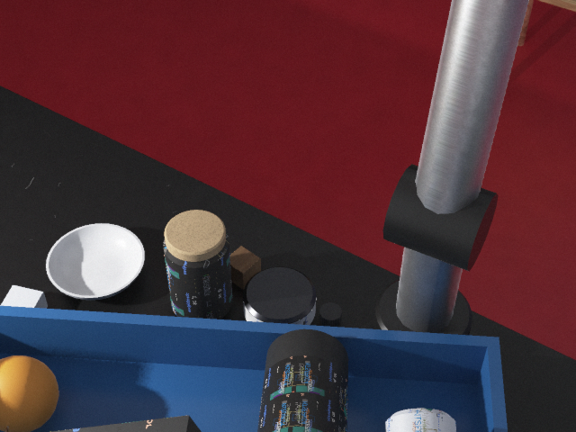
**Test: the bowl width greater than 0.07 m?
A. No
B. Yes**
B.

